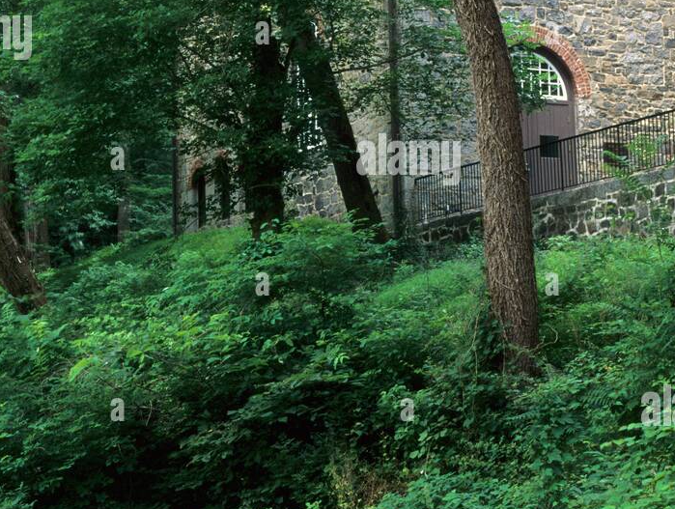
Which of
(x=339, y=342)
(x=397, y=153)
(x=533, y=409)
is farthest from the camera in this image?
(x=397, y=153)

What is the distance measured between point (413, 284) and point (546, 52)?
8.63m

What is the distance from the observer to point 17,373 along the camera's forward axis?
13620 millimetres

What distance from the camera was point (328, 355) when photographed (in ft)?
41.6

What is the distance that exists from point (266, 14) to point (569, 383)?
333 inches

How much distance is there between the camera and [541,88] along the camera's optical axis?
2061 cm

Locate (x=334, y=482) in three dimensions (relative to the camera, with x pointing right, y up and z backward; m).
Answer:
(-0.02, -2.09, -11.42)

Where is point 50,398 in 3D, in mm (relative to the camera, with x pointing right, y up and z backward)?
(-2839, -1423, -12470)

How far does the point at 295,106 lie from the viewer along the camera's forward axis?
57.7ft

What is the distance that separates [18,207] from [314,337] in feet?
45.7

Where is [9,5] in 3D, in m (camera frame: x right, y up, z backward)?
(-5.98, 4.55, -22.67)

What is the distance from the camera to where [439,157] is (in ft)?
68.4

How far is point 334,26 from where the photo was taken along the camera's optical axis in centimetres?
1847

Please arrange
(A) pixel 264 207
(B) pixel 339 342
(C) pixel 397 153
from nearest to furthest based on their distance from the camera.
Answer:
(B) pixel 339 342 < (A) pixel 264 207 < (C) pixel 397 153

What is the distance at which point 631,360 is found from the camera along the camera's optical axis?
1093cm

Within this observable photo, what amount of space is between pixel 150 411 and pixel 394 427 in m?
2.50

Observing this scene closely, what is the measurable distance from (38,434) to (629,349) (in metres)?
5.65

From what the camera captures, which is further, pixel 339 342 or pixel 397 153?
pixel 397 153

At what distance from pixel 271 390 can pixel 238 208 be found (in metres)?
10.6

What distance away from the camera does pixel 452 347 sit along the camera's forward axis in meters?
12.4

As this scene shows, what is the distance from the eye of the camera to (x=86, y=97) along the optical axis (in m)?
17.7

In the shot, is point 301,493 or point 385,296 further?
point 385,296

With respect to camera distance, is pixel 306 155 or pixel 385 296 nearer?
pixel 385 296
